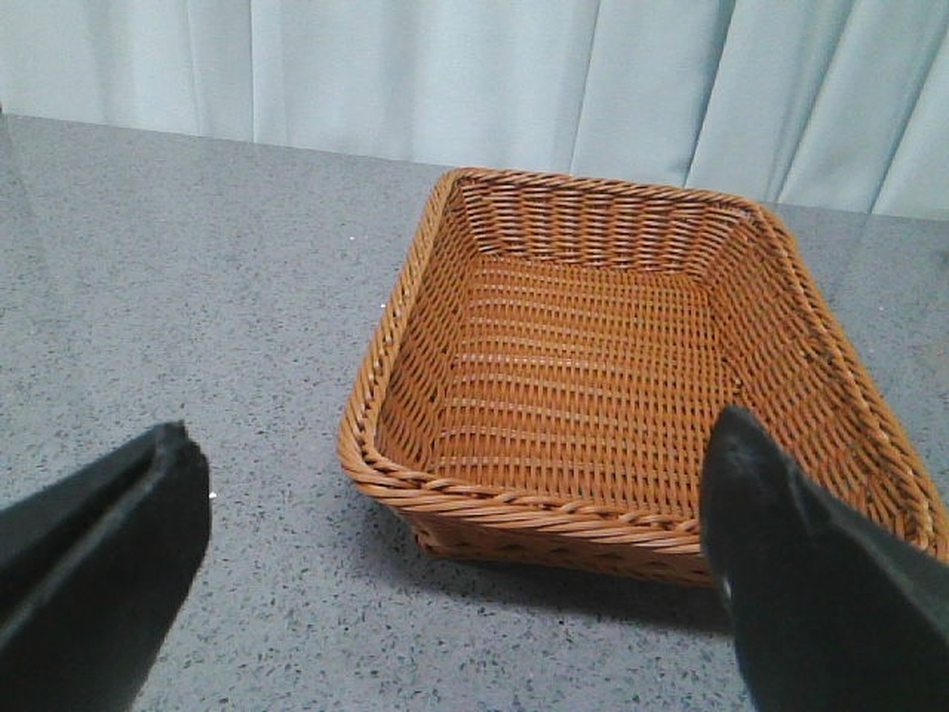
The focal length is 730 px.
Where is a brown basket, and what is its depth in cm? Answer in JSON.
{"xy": [571, 330], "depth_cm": 47.1}
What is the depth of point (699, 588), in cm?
32.2
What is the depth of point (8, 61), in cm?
69.6
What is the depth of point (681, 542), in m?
0.261
